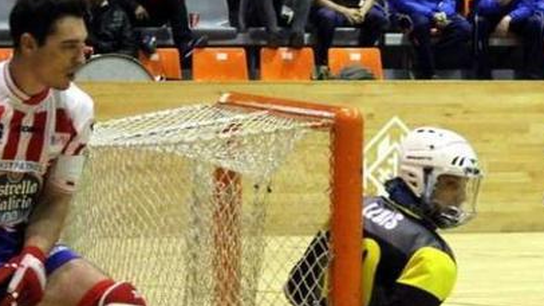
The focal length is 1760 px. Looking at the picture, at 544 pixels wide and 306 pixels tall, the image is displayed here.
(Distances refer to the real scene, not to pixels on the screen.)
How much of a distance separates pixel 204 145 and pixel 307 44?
35.2 feet

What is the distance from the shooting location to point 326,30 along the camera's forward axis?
16.4 metres

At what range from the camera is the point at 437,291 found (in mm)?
5622

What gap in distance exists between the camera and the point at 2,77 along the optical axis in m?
5.43

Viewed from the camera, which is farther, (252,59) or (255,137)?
(252,59)

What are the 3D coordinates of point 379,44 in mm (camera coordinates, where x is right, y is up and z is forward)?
(1038, 1038, 16993)

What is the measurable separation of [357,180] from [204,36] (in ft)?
35.9

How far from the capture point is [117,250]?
6642 millimetres

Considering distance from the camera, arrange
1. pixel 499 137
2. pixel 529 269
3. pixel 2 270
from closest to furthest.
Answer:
1. pixel 2 270
2. pixel 529 269
3. pixel 499 137

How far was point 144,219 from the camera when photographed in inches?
250

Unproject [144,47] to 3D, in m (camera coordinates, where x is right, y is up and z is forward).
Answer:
(-1.15, 0.95, 15.83)

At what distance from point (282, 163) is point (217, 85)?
9303 mm

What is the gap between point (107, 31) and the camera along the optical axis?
50.9 feet

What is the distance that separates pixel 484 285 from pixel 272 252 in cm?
566

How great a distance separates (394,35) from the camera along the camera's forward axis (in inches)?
685

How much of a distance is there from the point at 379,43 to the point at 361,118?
11.2 m

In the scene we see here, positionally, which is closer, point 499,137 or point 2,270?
point 2,270

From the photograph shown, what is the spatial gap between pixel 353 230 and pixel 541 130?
1038cm

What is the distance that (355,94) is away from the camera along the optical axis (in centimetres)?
1528

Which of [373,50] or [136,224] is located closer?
[136,224]

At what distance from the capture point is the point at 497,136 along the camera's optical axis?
15690 mm

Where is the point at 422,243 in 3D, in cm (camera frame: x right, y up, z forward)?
(49, -30, 575)

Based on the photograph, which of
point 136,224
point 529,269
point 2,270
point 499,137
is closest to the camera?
point 2,270
